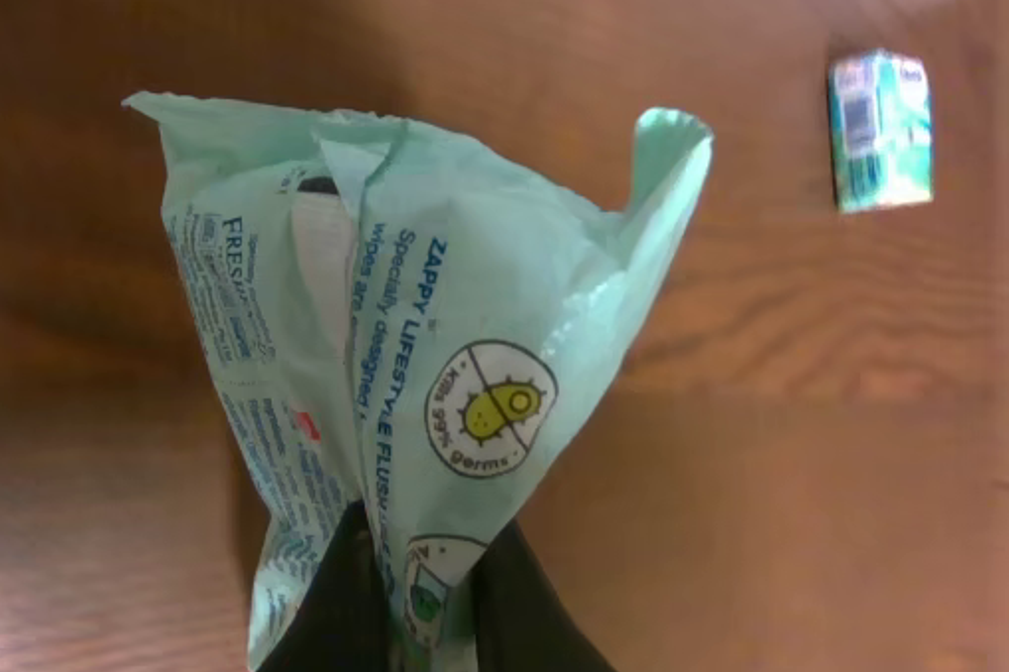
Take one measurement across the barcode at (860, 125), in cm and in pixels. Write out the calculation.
Physical span ≈ 2.8 cm
Edges: (860, 98), (860, 153)
Span in the image = 153 − 98 = 55 px
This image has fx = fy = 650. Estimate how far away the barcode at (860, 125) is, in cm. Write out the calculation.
Distance = focal length × physical span / span in the image = 650 × 2.8 / 55 = 33.1 cm
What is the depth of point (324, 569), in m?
0.07
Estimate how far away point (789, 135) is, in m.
0.32
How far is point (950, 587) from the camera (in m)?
0.44
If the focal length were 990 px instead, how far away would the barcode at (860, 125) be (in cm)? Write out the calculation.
Distance = focal length × physical span / span in the image = 990 × 2.8 / 55 = 50.4 cm
